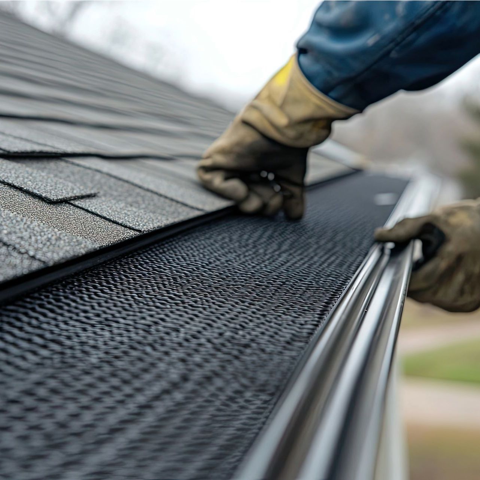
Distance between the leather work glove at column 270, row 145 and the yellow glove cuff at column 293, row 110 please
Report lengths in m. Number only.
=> 0.077
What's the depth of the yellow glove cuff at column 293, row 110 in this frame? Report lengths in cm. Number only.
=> 87.3
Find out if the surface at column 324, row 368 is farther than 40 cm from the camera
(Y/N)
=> Y
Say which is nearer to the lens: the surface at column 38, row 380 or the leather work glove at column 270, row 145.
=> surface at column 38, row 380
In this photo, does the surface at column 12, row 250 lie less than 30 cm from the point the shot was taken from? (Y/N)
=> N
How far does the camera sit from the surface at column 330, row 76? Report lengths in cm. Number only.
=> 82.6
